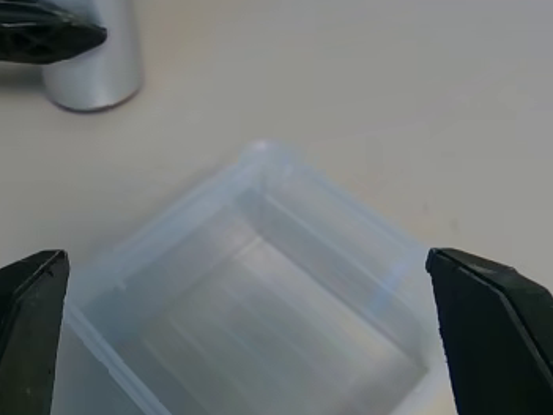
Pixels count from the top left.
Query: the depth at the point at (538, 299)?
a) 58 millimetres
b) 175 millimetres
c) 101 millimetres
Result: c)
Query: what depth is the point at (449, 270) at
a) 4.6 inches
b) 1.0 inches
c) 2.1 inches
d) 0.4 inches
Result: a)
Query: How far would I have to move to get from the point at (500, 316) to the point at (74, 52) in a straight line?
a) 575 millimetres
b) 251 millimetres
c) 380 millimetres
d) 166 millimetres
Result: b)
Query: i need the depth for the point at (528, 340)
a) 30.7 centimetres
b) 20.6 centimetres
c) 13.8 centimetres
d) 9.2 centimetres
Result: d)
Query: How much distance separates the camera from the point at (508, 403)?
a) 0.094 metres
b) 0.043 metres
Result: a)
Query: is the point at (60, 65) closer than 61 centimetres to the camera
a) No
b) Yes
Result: b)
